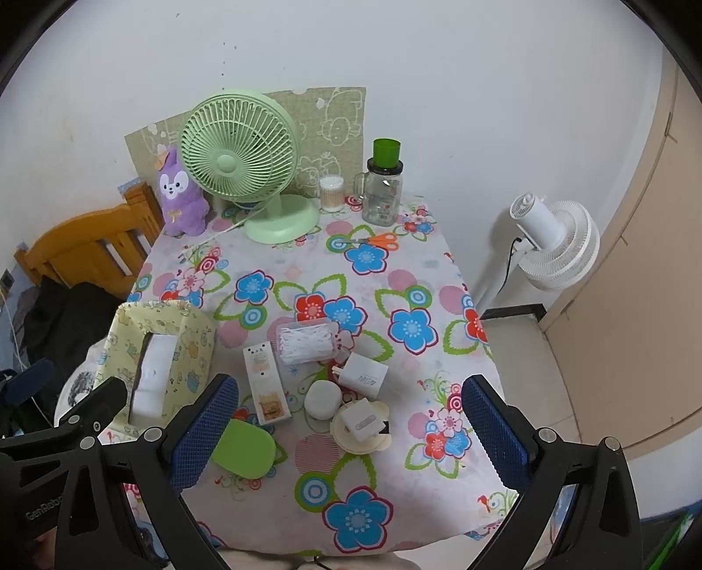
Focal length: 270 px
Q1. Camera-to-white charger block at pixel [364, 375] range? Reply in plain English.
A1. In camera coordinates, the white charger block at pixel [364, 375] has a depth of 0.350 m.

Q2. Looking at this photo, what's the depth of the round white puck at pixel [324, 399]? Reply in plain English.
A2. Judging by eye, the round white puck at pixel [324, 399] is 0.340 m from the camera.

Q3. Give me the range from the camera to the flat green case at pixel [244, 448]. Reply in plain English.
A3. Seen from the camera, the flat green case at pixel [244, 448] lies at a depth of 0.296 m.

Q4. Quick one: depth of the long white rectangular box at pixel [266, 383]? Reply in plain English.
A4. The long white rectangular box at pixel [266, 383] lies at roughly 0.347 m from the camera.

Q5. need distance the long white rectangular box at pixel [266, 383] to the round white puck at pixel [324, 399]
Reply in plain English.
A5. The real-world distance between the long white rectangular box at pixel [266, 383] and the round white puck at pixel [324, 399] is approximately 0.083 m.

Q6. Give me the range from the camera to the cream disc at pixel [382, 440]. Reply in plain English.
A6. The z-distance from the camera to the cream disc at pixel [382, 440] is 0.313 m.

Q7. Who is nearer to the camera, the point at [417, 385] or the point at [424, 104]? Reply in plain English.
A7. Of the point at [417, 385] and the point at [424, 104], nearest the camera position is the point at [417, 385].

